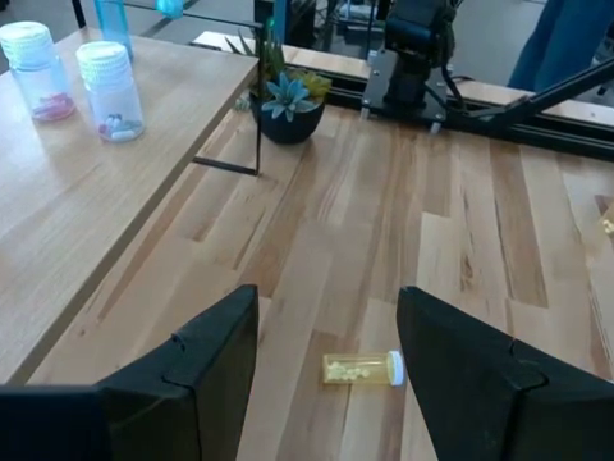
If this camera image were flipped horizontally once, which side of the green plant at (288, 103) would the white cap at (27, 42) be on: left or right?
right
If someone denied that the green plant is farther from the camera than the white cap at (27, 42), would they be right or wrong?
wrong
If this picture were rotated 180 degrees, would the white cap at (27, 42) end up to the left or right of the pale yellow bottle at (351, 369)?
right
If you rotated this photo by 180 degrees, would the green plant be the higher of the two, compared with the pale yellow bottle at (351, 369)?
no
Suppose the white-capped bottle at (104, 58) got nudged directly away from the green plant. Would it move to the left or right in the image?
left
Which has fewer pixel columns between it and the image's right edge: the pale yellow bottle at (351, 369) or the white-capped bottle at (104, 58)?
the pale yellow bottle
